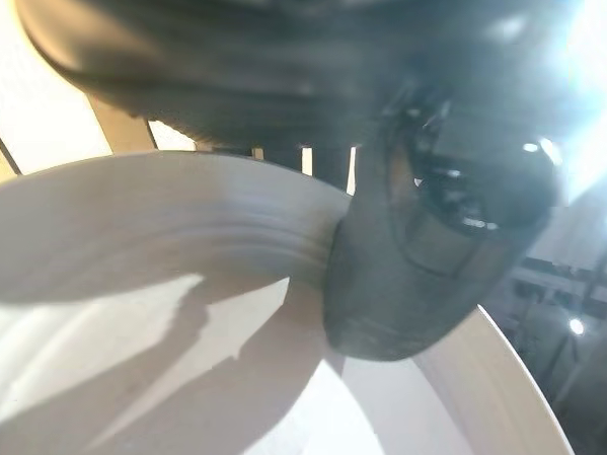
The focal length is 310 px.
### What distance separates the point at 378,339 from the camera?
62 mm.

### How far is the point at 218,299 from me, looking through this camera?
78 mm.

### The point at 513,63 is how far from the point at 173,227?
68 mm.

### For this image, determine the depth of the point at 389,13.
41 mm.

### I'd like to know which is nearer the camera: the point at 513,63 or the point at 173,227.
The point at 513,63.

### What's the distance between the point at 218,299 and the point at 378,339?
40 mm.

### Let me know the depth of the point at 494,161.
42 mm.

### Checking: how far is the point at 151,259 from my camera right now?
71 mm.

